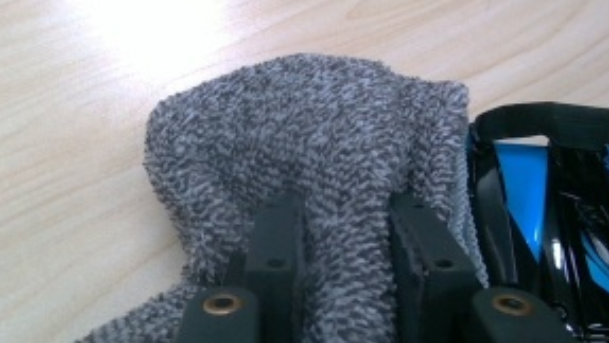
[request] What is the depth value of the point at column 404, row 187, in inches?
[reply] about 3.6 inches
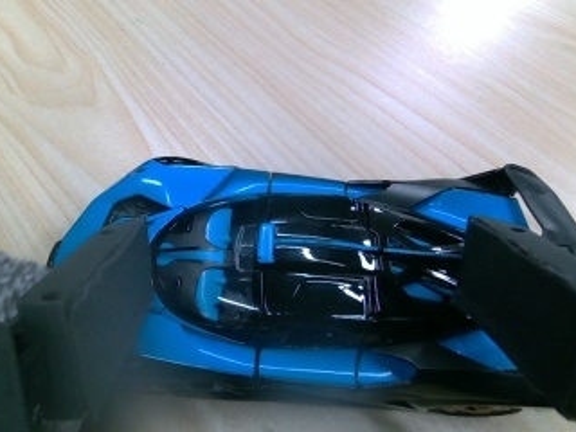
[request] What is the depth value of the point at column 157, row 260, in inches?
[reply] about 4.1 inches
